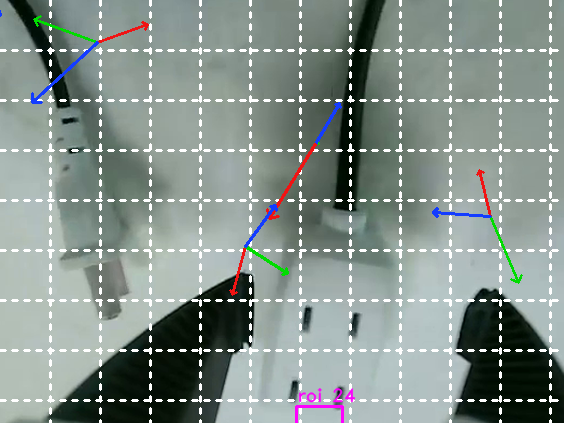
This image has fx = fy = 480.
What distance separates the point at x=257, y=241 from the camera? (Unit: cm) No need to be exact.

15 cm

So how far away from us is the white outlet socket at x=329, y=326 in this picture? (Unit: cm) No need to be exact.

13 cm

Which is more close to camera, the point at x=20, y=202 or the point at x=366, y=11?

the point at x=366, y=11

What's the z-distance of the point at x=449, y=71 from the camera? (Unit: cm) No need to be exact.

13 cm

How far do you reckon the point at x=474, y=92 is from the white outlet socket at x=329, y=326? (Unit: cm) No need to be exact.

7 cm

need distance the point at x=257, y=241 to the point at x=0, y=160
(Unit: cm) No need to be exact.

8 cm

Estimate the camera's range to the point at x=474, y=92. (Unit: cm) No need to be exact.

13 cm

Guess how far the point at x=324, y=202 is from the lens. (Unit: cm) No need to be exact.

15 cm

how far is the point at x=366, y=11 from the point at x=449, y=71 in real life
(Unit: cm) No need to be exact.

3 cm

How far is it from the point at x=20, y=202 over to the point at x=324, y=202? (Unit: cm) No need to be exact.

9 cm

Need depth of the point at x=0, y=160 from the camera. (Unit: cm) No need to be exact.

14 cm

